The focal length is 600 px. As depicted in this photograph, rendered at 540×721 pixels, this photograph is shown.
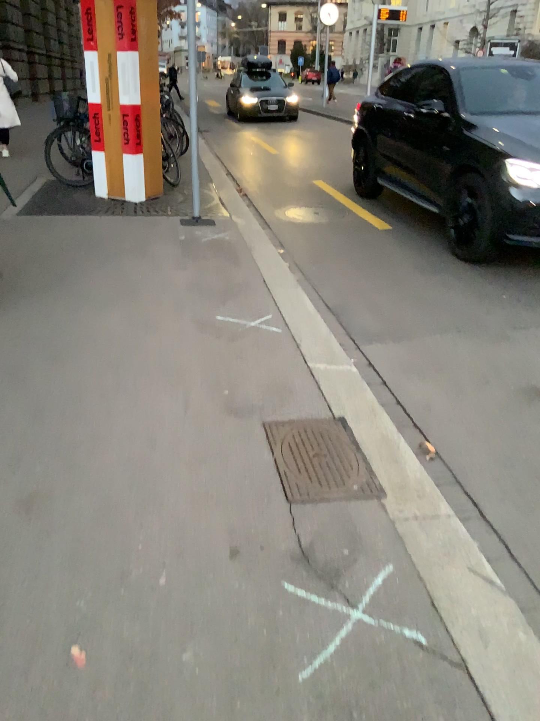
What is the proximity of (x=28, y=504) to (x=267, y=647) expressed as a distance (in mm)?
971

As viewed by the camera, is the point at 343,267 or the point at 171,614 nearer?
the point at 171,614

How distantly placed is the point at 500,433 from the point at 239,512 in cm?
135

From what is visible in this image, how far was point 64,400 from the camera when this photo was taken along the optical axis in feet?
8.68

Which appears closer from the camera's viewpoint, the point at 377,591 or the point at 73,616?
the point at 73,616

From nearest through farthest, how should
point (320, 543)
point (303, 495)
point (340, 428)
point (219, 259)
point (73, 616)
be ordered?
point (73, 616)
point (320, 543)
point (303, 495)
point (340, 428)
point (219, 259)

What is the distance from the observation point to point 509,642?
5.31 ft

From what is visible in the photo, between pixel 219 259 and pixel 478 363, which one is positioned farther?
pixel 219 259

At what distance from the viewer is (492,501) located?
2.28 m

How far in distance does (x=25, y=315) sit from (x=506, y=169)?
147 inches

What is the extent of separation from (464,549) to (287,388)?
1149 mm

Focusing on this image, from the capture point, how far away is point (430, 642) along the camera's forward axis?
1596 mm

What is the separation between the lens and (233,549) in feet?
6.13

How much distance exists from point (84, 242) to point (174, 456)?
10.4ft

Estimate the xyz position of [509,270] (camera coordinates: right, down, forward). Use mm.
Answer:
(1962, -671, 4871)

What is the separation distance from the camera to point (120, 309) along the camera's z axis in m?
3.63

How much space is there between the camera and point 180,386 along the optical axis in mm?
2807

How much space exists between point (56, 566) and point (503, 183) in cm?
435

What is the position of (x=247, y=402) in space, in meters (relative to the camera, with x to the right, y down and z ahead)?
(-0.10, 0.23, 2.70)

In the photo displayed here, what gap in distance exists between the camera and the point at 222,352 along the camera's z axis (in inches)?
124

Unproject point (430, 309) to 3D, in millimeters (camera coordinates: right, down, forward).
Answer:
(1113, -295, 4113)

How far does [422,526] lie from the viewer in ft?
6.59

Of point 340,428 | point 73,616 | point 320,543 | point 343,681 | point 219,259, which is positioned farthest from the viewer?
point 219,259
